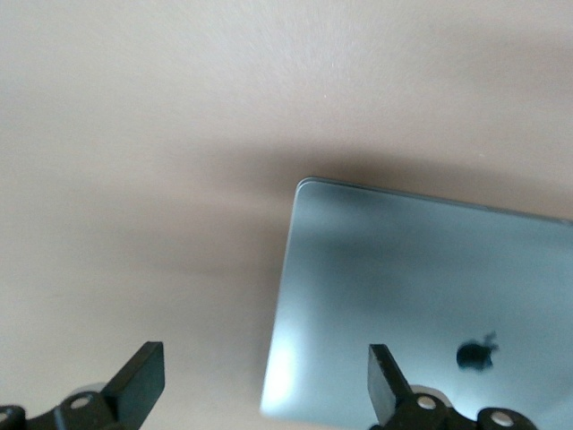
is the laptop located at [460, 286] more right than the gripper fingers yes
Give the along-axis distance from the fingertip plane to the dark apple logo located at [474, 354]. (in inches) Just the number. 3.5
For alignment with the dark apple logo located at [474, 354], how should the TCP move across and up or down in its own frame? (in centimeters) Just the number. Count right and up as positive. [14.9, -4.7]
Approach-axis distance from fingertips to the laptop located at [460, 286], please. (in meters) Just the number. 0.076
